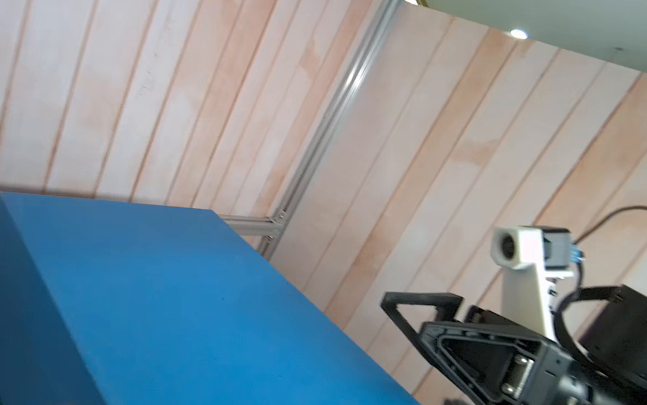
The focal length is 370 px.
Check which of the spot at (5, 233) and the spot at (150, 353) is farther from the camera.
The spot at (5, 233), it's more distant.
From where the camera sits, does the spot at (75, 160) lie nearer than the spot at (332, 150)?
yes
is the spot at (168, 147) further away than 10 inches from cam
yes
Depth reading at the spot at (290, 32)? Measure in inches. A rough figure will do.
It's 28 inches away.
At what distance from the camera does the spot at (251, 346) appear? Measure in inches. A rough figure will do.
I'd estimate 11 inches.
